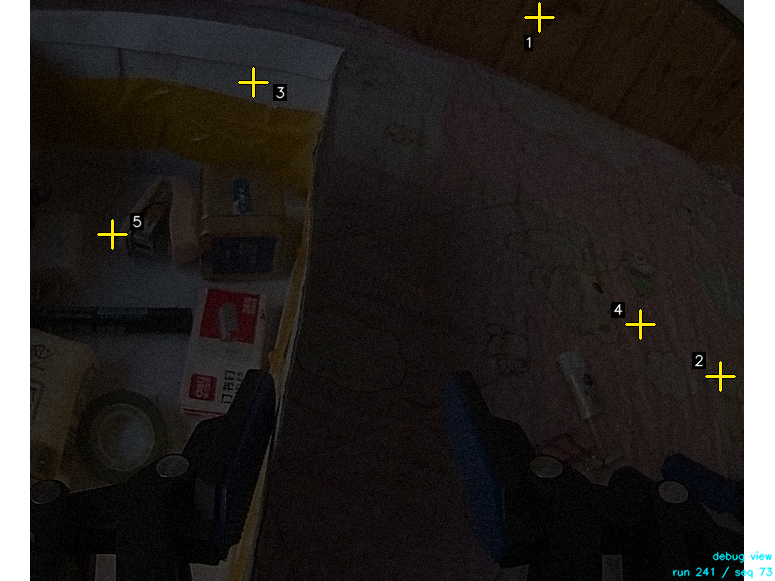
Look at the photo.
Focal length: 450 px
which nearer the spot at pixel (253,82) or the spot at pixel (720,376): the spot at pixel (253,82)
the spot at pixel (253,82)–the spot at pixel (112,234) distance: 130mm
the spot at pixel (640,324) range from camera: 326mm
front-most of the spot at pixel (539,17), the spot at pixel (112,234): the spot at pixel (112,234)
